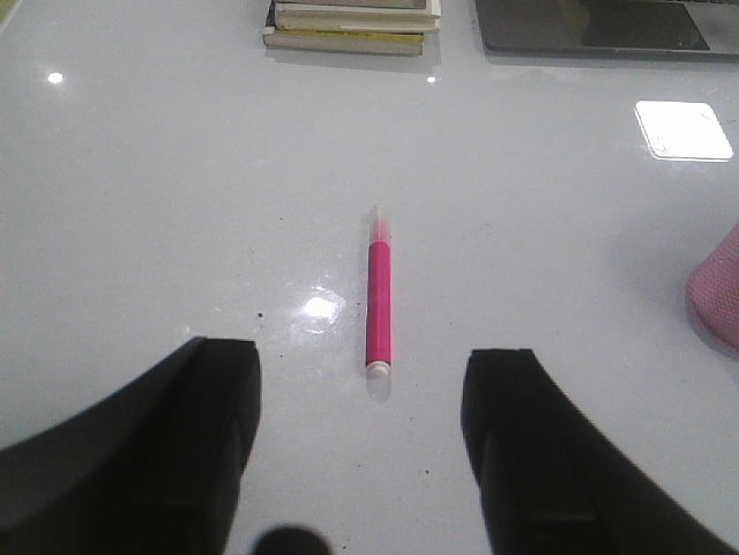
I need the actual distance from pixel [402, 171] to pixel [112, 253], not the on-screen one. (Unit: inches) Approximately 8.9 in.
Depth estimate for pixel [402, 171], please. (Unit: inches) Approximately 18.2 in.
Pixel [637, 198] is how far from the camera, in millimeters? Approximately 450 mm.
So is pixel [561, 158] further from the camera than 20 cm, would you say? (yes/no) Yes.
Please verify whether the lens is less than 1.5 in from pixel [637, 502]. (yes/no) No.
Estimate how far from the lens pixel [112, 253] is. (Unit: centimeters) Approximately 40.4 cm.
